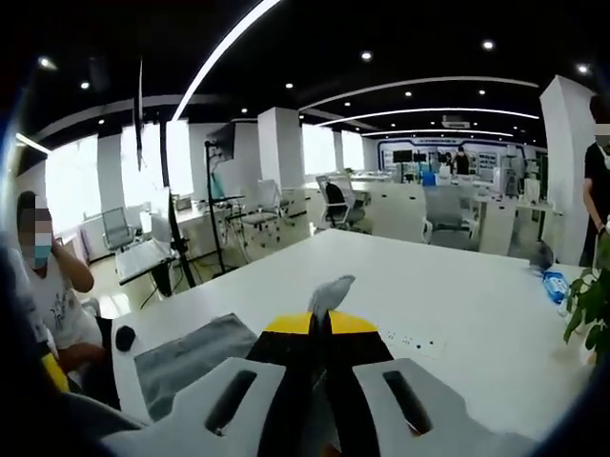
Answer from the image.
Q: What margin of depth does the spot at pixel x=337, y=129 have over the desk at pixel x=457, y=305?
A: 5.17 m
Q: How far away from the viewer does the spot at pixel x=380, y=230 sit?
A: 2.79 m
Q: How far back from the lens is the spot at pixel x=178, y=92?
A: 2.53 m
